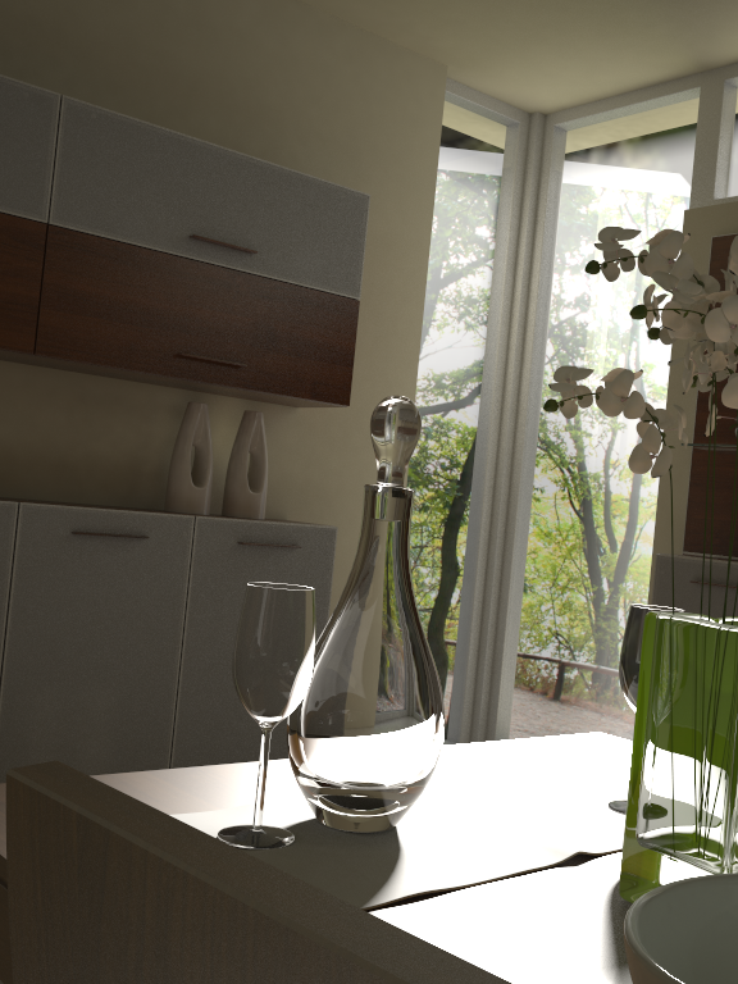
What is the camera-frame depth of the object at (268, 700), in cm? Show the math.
Edges: (281, 582), (256, 849)
Real size parallel to the image plane ≈ 24.6 cm
Size in pixels = √((281 - 256)² + (849 - 582)²) = 268 px
Focal length ≈ 1140 px
Depth = focal length · real size / size in pixels = 1140 · 24.6 / 268 = 104.6 cm
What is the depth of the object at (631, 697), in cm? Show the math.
Edges: (663, 605), (610, 808)
Real size parallel to the image plane ≈ 23.9 cm
Size in pixels = √((663 - 610)² + (808 - 605)²) = 210 px
Depth = focal length · real size / size in pixels = 1140 · 23.9 / 210 = 129.7 cm
